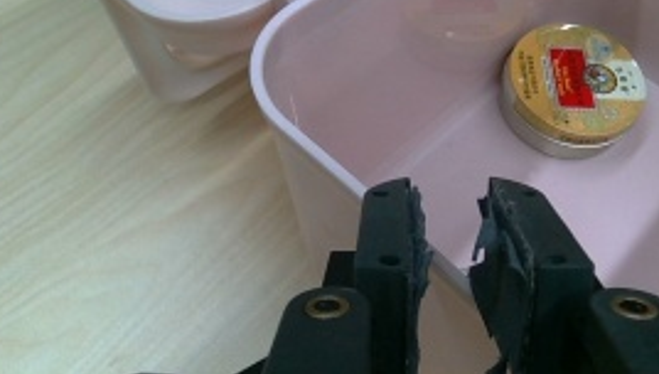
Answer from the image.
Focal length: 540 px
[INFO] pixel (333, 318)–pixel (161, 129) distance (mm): 231
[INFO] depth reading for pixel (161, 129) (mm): 280
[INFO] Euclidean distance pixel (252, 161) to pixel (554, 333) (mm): 209
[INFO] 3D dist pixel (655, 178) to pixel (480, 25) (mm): 120
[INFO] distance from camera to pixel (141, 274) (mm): 244
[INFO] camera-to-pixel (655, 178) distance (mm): 250
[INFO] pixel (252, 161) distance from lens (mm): 269
